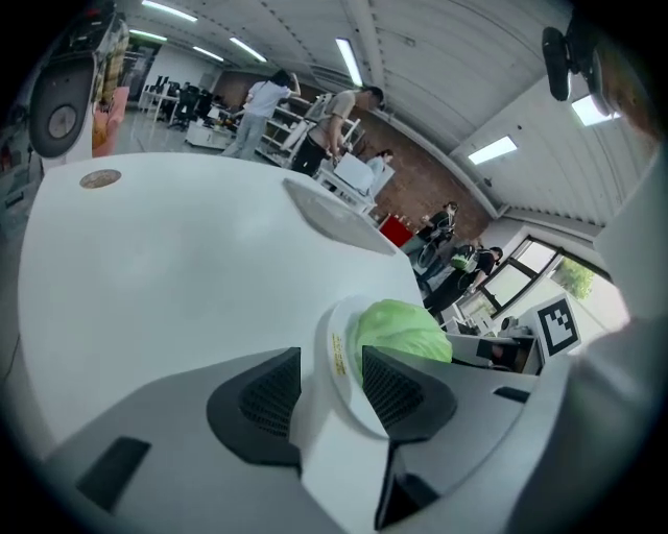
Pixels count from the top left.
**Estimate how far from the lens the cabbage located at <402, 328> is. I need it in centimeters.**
Somewhere near 12.1 centimeters.

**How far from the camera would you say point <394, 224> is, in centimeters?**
Looks like 329.8 centimeters.

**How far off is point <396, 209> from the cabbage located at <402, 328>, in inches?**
The distance is about 159.5 inches.

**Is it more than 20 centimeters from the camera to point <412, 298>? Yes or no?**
yes

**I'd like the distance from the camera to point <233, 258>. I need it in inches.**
Roughly 5.3 inches from the viewpoint.

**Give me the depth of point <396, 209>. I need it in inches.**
That's 140.3 inches.

